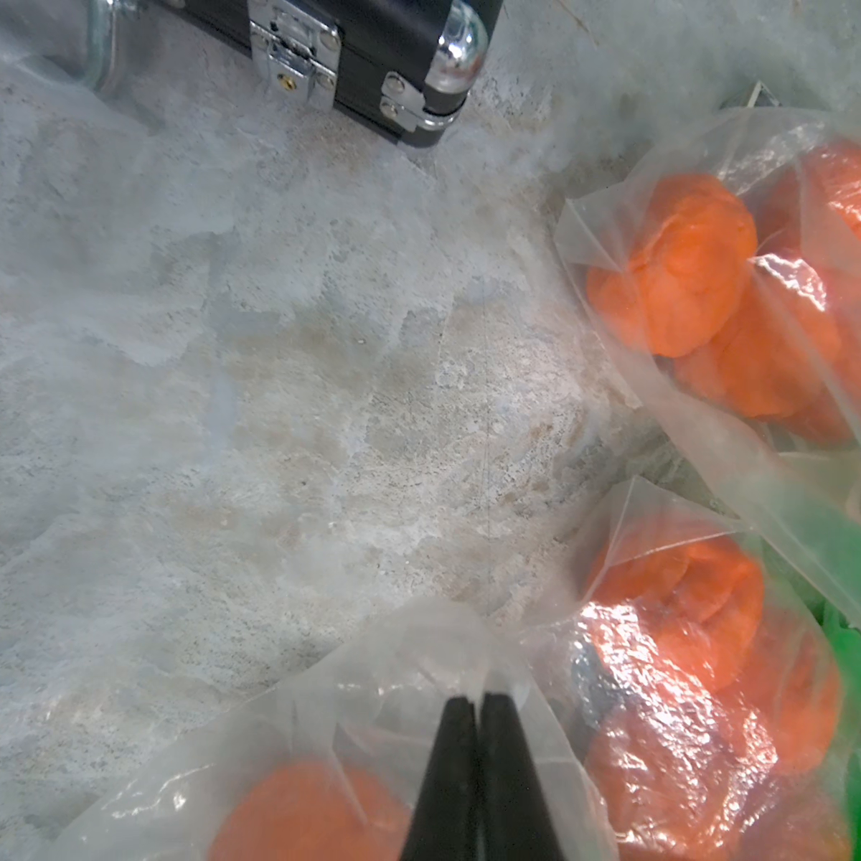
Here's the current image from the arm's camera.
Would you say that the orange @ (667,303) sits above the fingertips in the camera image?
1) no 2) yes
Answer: 2
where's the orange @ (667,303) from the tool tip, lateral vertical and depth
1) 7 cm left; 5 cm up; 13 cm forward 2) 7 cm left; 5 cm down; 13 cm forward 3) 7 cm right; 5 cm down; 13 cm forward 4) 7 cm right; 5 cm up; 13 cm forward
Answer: 4
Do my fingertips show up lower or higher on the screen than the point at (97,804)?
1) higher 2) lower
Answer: 1
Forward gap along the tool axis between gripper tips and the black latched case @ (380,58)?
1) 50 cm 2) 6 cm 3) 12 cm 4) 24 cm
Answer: 3
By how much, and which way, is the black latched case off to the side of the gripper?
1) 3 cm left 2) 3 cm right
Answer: 1
